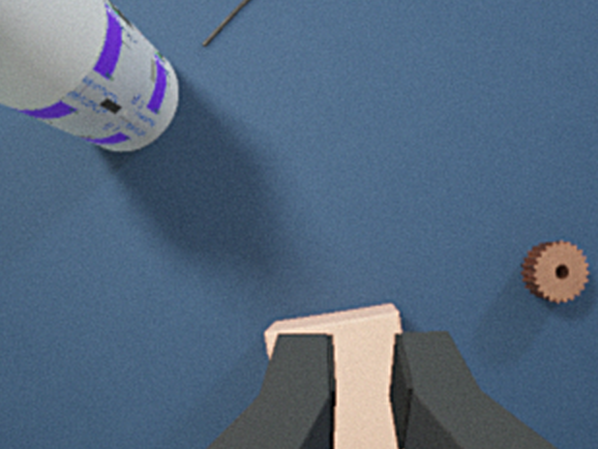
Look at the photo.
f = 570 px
Question: Find the distance between the gear at (544, 271) and the camera. Measure in meters. A rough figure will do.
Answer: 0.26 meters

Question: Now find how far the surface at (86, 349) is from the bottle at (43, 39). Measure in meters. A rough figure will do.
Answer: 0.19 meters

Question: Depth to the bottle at (43, 39), please. Measure in meters. A rough figure will do.
Answer: 0.18 meters

Question: Judging from the image, how far is the gear at (544, 271) from the block at (357, 382), in meters? A rough figure will do.
Answer: 0.11 meters

